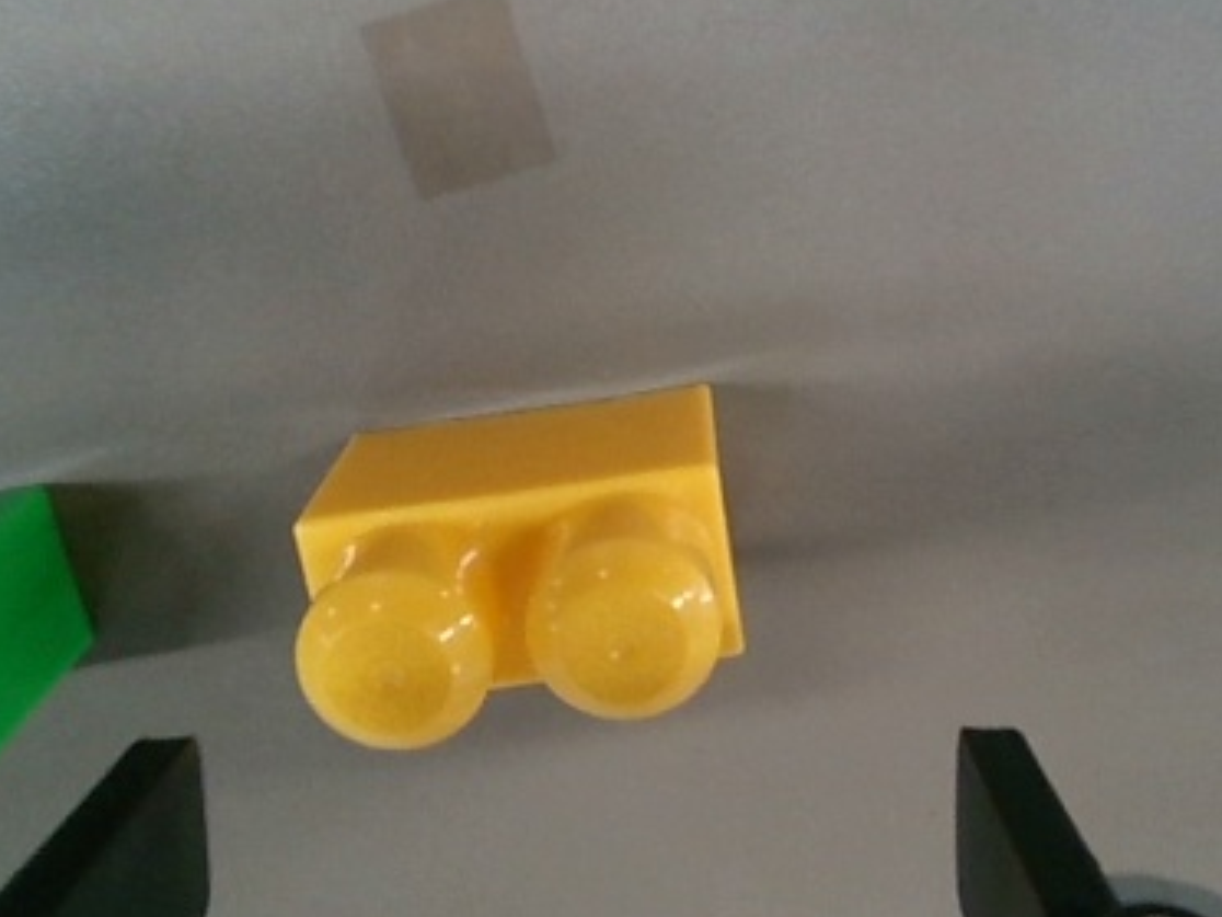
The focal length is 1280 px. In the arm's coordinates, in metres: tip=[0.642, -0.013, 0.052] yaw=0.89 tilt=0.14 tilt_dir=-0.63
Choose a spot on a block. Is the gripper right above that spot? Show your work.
Block: pixel (484, 557)
Going straight down, the gripper lands at: (590, 725)
Gap right in the picture: about -0.015 m
Gap up in the picture: about 0.017 m
Picture right, in the arm's axes = (cos(yaw), sin(yaw)) = (cos(0.89), sin(0.89)) = (0.629, 0.777)
Picture up, in the arm's axes = (-sin(yaw), cos(yaw)) = (-0.777, 0.629)
Move = gap right * picture right + gap up * picture up = -0.015 * (0.629, 0.777) + 0.017 * (-0.777, 0.629) = (-0.023, -0.001) m
New position = tip + move = (0.642, -0.013) + (-0.023, -0.001) = (0.619, -0.014) m
Length of the move = sqrt((-0.023)^2 + (-0.001)^2) = 0.023 m
Lined up (within 0.02 m)? 0.023 >= 0.02, so no
